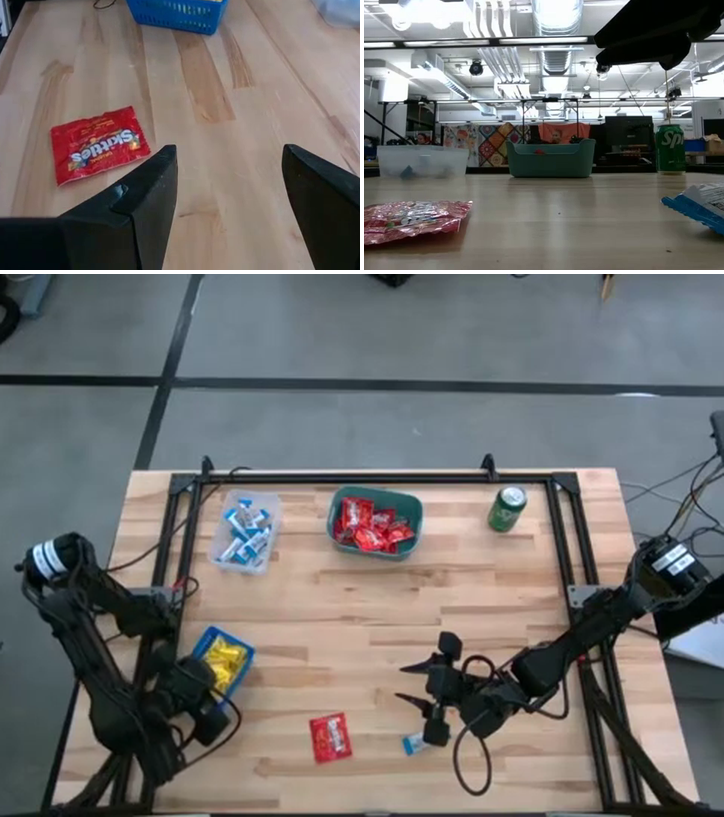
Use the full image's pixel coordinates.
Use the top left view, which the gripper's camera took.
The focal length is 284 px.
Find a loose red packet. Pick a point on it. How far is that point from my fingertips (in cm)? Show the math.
Where the fingertips would meet: pixel (238, 160), depth ~ 10.9 cm
Loose red packet: pixel (98, 147), depth ~ 26.4 cm
Forward = object depth - fingertip depth = 26.4 - 10.9 = 15.5 cm
Right of the fingertips ~ -11.6 cm
Down from the fingertips ~ 1.4 cm
Straight-line distance = sqrt(forward**2 + right**2 + down**2) = sqrt(15.5**2 + (-11.6)**2 + 1.4**2) = 19.4 cm
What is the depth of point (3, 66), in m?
0.352
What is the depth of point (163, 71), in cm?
35.6
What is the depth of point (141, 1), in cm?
39.4
